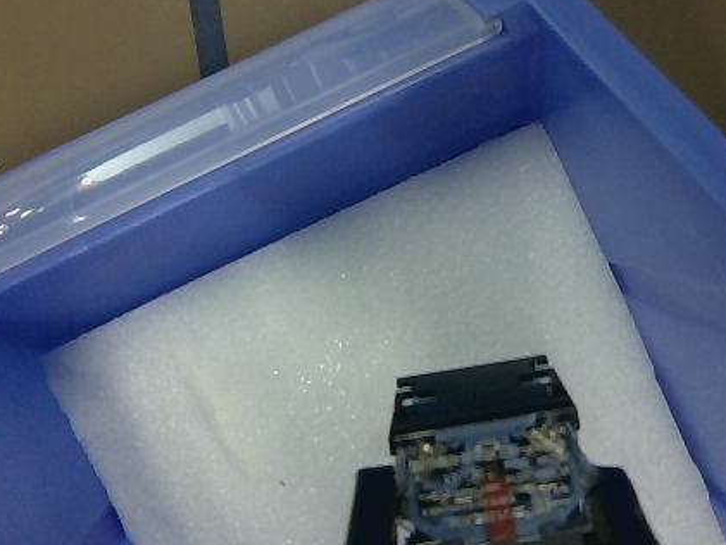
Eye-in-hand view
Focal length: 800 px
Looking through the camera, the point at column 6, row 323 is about twenty-three centimetres away.
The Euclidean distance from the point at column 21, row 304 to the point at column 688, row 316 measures eighteen centimetres.
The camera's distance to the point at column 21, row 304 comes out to twenty-three centimetres.
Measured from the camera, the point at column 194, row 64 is twenty-seven centimetres away.
